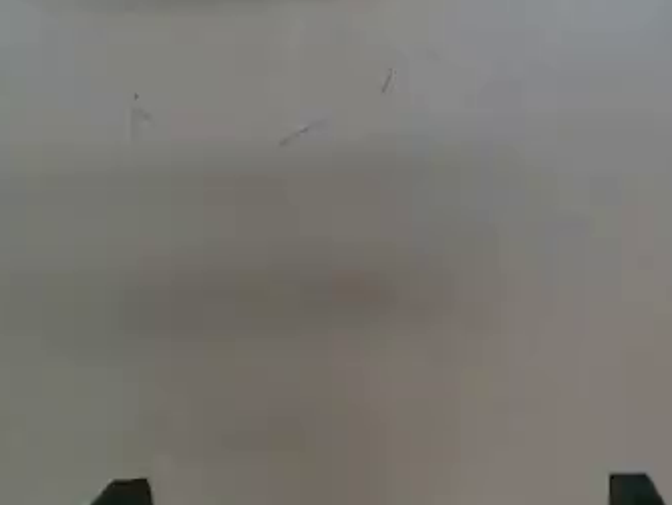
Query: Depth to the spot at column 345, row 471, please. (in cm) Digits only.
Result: 65.9
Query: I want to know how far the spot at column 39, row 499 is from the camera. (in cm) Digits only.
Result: 70.9
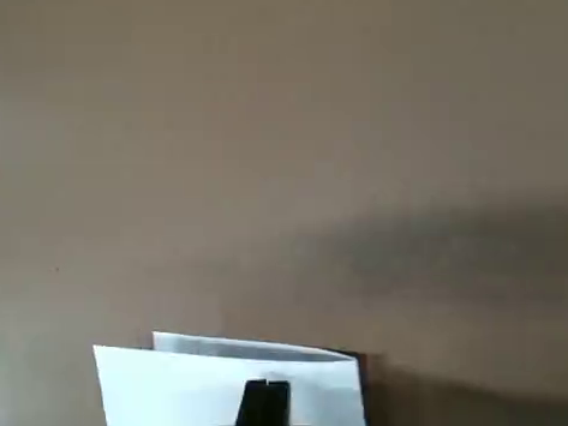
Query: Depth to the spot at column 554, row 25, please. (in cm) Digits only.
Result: 12.0
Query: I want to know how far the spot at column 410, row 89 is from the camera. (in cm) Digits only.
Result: 14.9
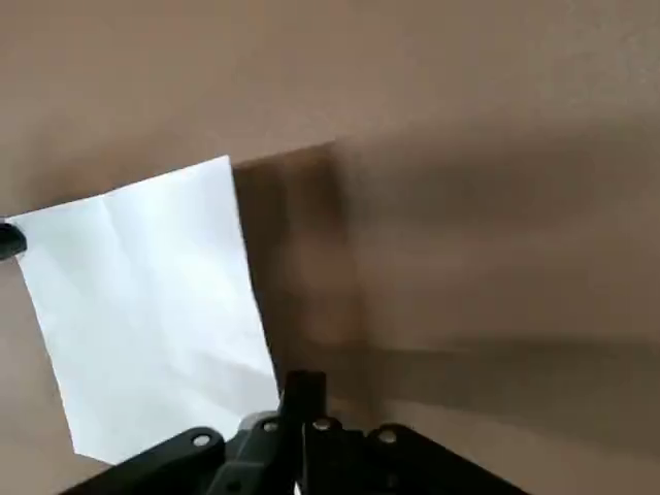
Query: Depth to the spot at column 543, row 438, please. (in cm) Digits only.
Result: 13.6
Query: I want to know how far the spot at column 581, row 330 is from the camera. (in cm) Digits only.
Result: 12.1
